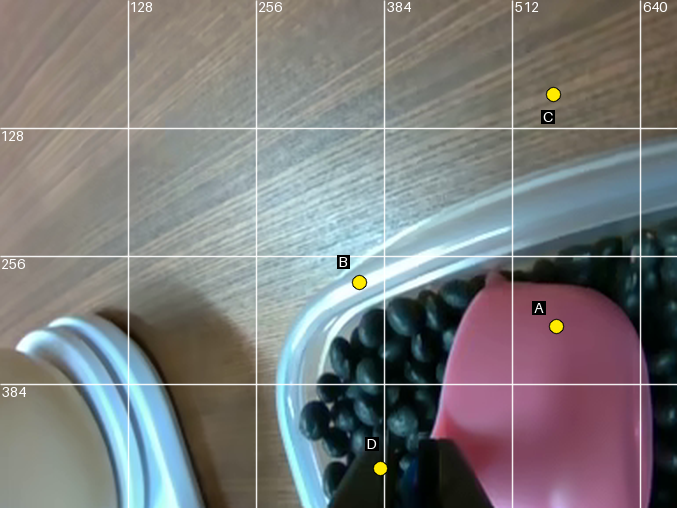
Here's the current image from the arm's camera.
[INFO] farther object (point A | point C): point C
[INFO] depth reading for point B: 0.14 m
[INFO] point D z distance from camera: 0.08 m
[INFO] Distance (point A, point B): 0.05 m
